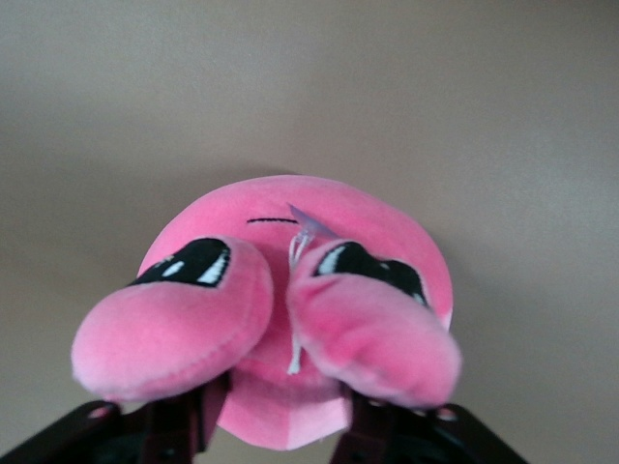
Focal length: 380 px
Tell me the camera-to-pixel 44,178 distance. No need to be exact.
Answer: about 28cm
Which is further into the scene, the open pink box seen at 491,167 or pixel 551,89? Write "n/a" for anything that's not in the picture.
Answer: n/a
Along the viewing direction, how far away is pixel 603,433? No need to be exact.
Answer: about 32cm
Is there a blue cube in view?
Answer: no
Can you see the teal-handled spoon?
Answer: no
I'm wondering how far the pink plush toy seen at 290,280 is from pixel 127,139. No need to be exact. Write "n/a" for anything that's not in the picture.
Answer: about 21cm
